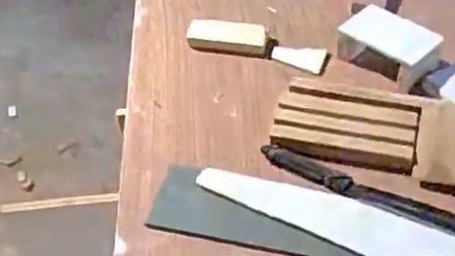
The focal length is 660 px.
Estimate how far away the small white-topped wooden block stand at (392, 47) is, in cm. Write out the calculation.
Edges: (345, 20), (433, 69)
Physical size ≈ 13.3 cm
Apparent size = √((433 - 345)² + (69 - 20)²) = 101 px
Distance = focal length × physical size / apparent size = 660 × 13.3 / 101 = 86.9 cm
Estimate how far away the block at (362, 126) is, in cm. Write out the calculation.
Edges: (273, 111), (418, 137)
Physical size ≈ 17.8 cm
Apparent size = √((418 - 273)² + (137 - 111)²) = 147 px
Distance = focal length × physical size / apparent size = 660 × 17.8 / 147 = 79.9 cm
